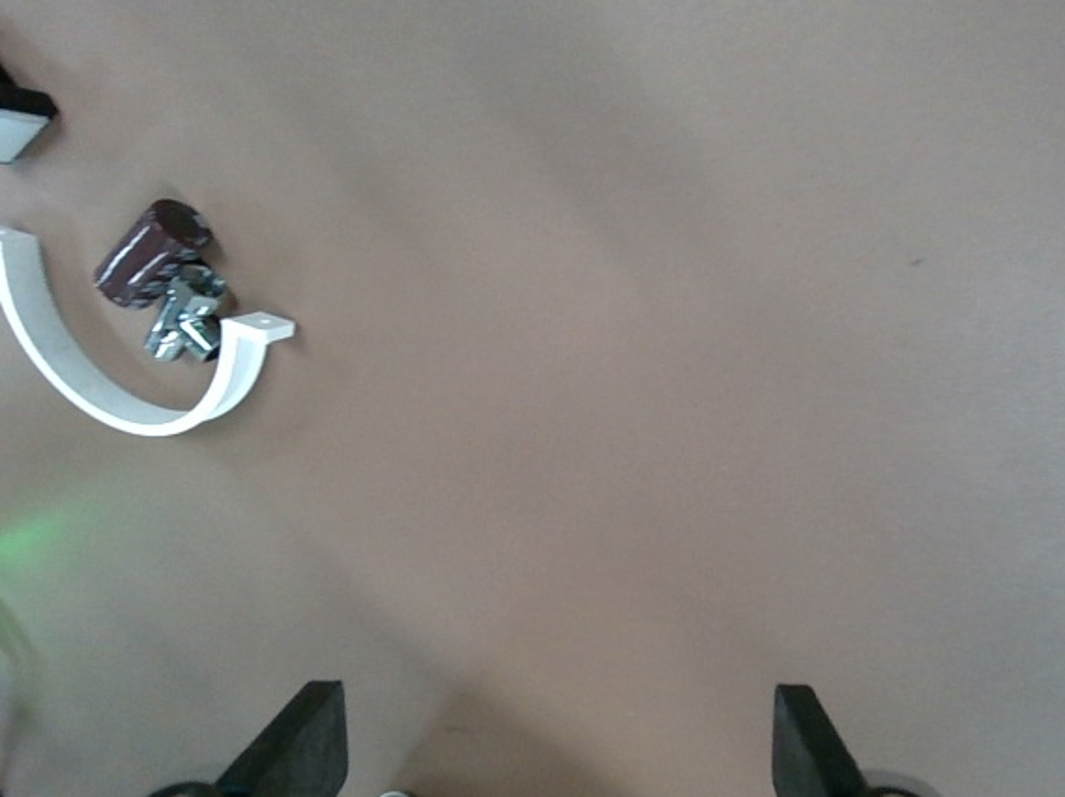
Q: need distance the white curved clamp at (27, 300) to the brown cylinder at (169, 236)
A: 12.9 centimetres.
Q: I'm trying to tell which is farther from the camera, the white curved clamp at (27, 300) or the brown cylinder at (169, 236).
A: The white curved clamp.
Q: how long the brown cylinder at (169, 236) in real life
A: 6.5 centimetres.
